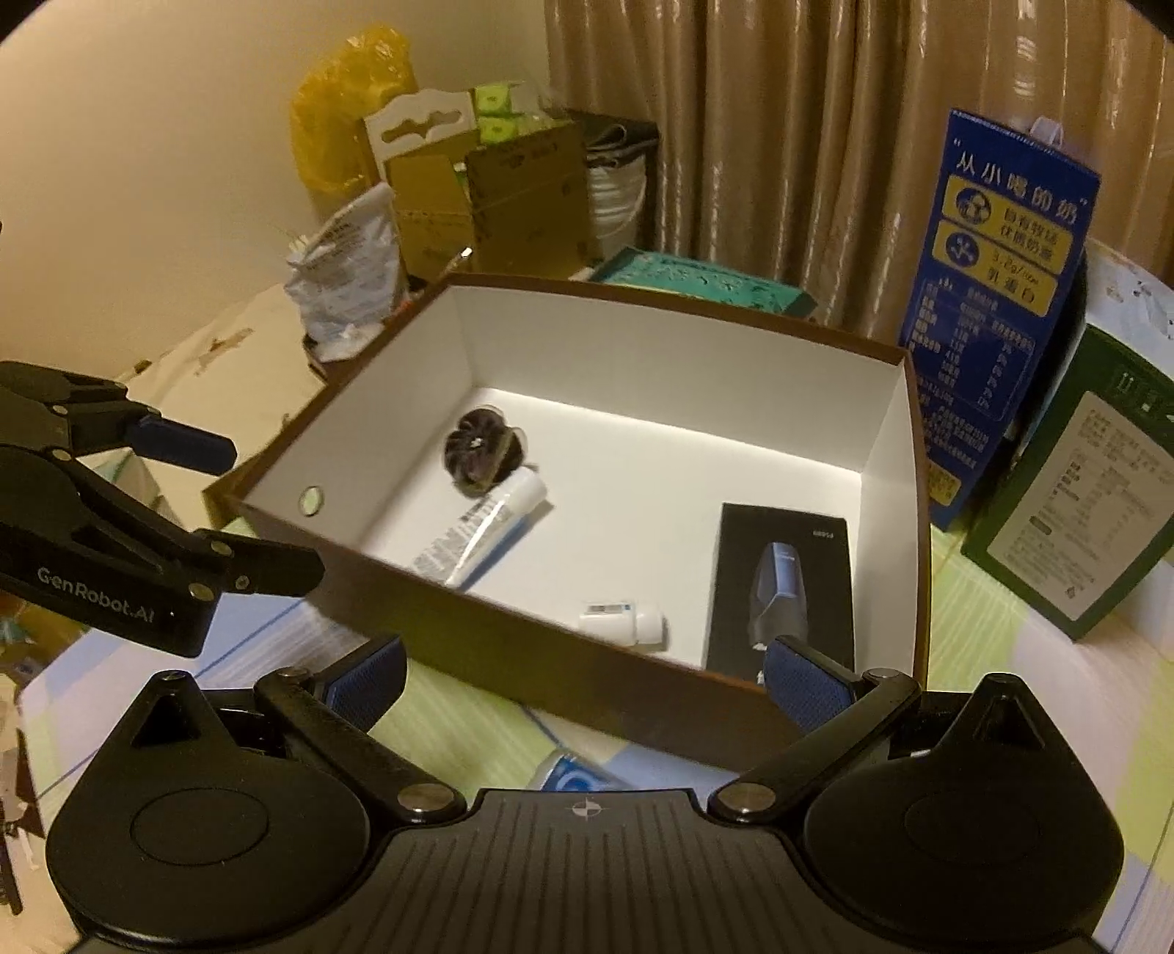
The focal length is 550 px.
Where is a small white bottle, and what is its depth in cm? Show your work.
Location: (621, 624)
Edges: (579, 624), (664, 624)
Apparent span = 664 - 579 = 85 px
Physical span ≈ 4.7 cm
Depth = focal length × physical span / apparent span = 550 × 4.7 / 85 = 30.4 cm
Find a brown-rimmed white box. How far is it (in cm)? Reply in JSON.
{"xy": [658, 409], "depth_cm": 40.6}
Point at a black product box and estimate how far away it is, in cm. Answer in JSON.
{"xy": [784, 571], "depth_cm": 27.8}
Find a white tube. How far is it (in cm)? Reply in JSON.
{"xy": [467, 544], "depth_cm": 33.4}
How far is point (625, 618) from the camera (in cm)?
29.4
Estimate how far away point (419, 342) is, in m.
0.370
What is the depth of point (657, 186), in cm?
131.7
